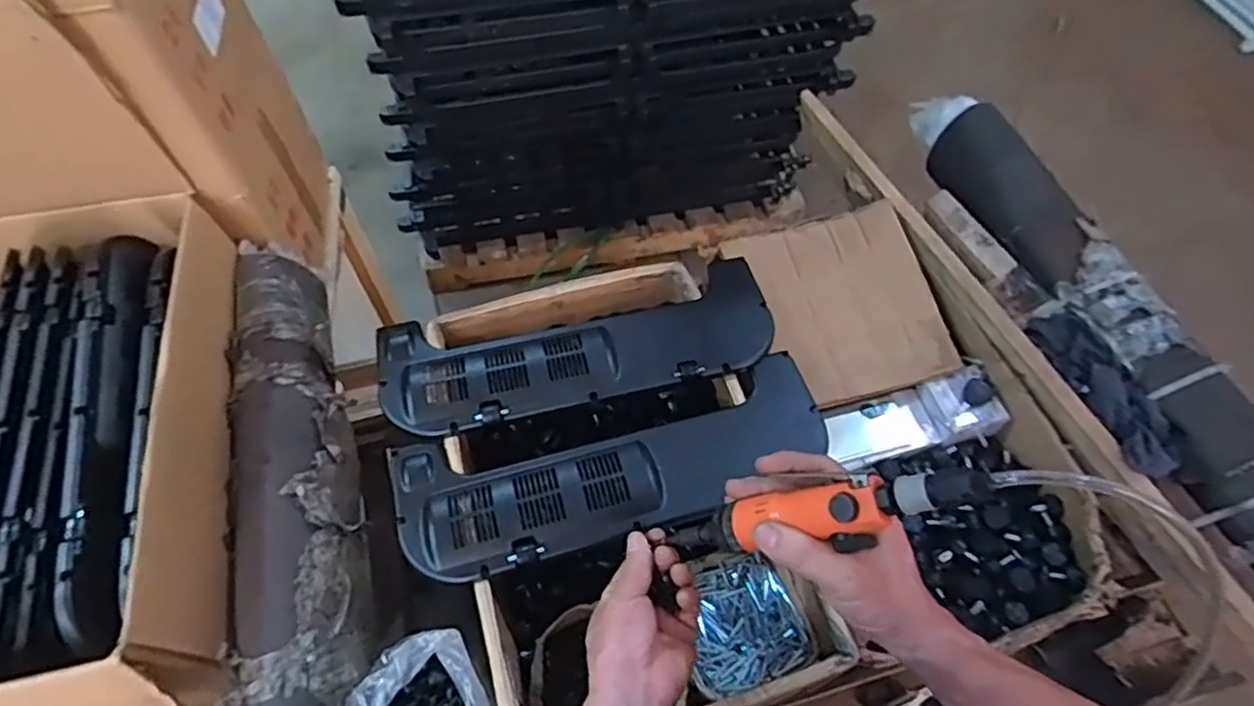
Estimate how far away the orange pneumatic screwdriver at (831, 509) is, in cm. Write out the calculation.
Opposite edges: (669, 544), (995, 488)
Real size across the line of sight ≈ 24.1 cm
Size in pixels = √((995 − 669)² + (544 − 488)²) = 331 px
Focal length ≈ 680 px
Depth = focal length × real size ÷ size in pixels = 680 × 24.1 ÷ 331 = 49.5 cm
